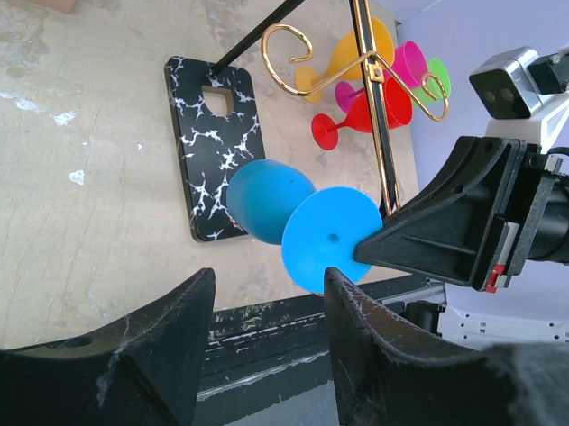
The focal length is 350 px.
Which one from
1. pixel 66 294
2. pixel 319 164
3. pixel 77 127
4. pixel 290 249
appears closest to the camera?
pixel 290 249

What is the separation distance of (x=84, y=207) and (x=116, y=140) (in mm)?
94

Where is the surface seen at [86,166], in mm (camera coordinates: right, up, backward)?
(-234, 55, -413)

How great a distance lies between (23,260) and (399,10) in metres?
1.027

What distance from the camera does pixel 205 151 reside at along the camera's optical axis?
19.55 inches

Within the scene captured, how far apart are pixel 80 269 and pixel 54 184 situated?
0.100 metres

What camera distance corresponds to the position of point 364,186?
29.67 inches

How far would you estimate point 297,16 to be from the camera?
0.696 meters

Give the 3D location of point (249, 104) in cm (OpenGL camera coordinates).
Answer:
(-5.6, 17.2, -55.9)

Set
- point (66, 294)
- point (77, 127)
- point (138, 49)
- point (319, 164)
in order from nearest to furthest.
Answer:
point (66, 294) < point (77, 127) < point (138, 49) < point (319, 164)

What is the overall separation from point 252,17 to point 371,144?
36.0 cm

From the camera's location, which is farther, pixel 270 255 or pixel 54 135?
pixel 270 255

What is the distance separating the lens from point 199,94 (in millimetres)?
504

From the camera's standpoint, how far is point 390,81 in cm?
58.2

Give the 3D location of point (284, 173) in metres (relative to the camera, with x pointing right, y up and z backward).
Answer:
(0.000, 0.030, -0.264)

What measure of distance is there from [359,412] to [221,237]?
16.93 inches

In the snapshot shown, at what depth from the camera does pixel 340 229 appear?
233 millimetres

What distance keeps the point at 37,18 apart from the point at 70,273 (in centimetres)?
29.4

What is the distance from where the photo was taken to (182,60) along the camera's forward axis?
1.623ft

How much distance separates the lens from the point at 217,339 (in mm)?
487

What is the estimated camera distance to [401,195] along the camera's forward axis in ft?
2.758

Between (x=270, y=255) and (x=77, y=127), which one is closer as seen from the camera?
(x=77, y=127)

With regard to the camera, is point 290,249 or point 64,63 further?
point 64,63
